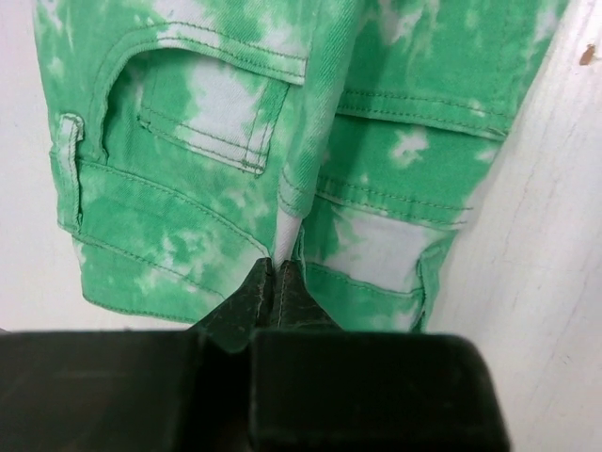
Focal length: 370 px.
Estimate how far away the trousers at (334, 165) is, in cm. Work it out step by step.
Real size ≈ 21.8 cm
Endpoints: (52, 165), (490, 165)
Size in the image = 490 - 52 = 438 px
Distance from the camera = focal length × real size / size in the image = 370 × 21.8 / 438 = 18.4 cm
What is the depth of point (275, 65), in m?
0.155
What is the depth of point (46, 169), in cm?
24.2
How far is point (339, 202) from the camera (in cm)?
16.8
